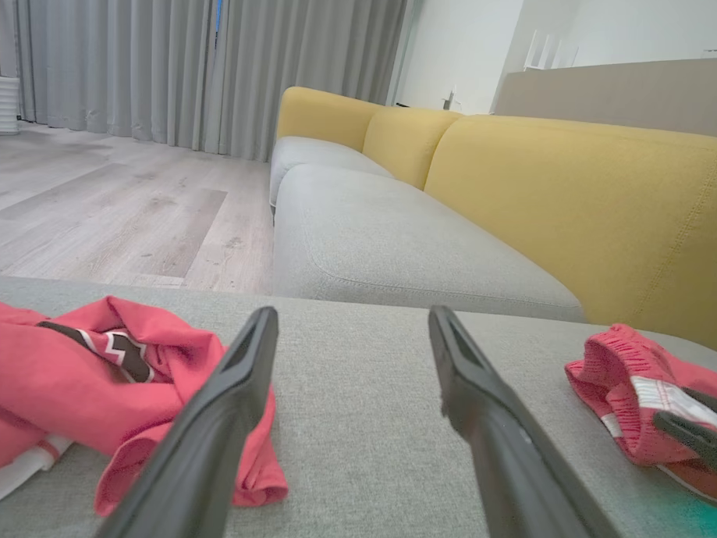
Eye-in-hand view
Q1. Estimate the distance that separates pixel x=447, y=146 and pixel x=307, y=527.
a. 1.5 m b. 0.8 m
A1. a.

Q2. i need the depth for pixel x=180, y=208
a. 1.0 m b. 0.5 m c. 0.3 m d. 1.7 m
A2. d.

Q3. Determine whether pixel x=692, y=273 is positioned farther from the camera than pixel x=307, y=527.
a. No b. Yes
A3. b.

